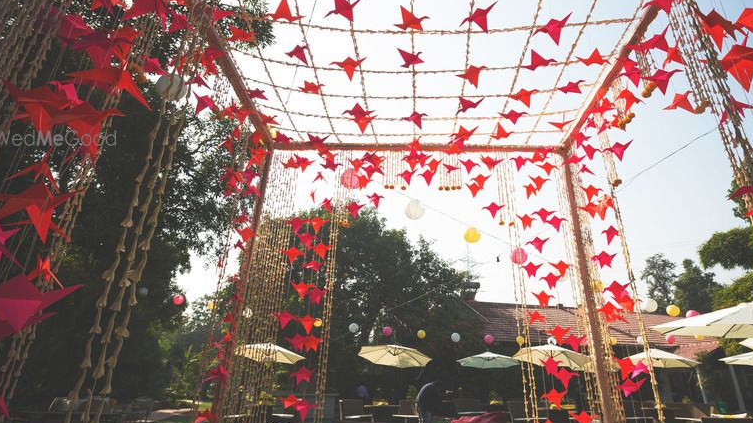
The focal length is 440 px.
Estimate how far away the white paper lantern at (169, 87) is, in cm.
307.8
